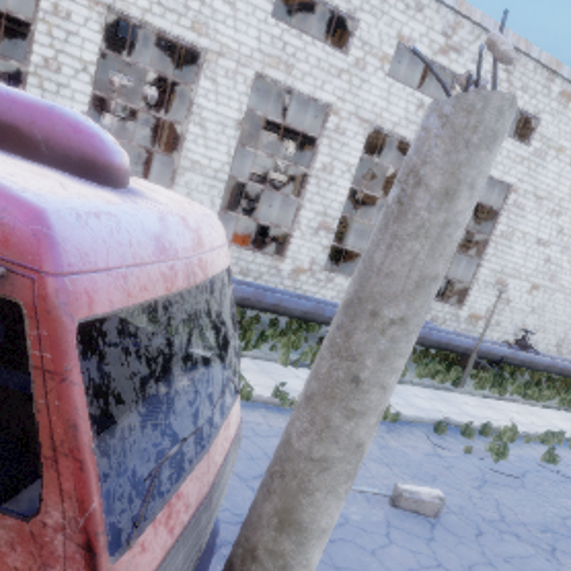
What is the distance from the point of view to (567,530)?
11239 mm

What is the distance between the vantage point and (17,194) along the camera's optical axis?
2.29m

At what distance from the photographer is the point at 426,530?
9.42 meters

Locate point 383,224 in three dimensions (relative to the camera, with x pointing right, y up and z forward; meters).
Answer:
(0.47, 0.26, 3.29)

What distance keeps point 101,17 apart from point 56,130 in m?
17.6

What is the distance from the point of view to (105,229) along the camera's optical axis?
8.72ft

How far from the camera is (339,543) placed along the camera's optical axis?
27.0 ft

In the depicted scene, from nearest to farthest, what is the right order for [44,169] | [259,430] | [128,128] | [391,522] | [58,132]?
[44,169], [58,132], [391,522], [259,430], [128,128]

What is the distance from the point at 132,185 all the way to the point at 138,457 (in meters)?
1.71

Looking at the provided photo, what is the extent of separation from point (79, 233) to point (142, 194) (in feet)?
4.78

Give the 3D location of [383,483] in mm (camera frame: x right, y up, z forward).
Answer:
(1682, -3418, 10791)

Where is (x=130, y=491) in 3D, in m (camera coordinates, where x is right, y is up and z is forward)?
(-0.67, -0.90, 2.74)

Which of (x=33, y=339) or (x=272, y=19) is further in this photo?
(x=272, y=19)

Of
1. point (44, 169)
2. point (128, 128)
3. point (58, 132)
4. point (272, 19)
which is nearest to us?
point (44, 169)

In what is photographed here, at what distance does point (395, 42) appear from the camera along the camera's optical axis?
23612mm

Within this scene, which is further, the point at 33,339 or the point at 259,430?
the point at 259,430

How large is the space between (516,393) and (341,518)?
1569 cm

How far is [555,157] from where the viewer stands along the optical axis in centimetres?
2823

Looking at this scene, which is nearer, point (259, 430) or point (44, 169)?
point (44, 169)

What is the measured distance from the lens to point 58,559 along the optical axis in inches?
88.4

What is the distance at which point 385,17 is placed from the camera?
2324 cm

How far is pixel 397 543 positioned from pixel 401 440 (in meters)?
4.88

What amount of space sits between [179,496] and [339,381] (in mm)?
982
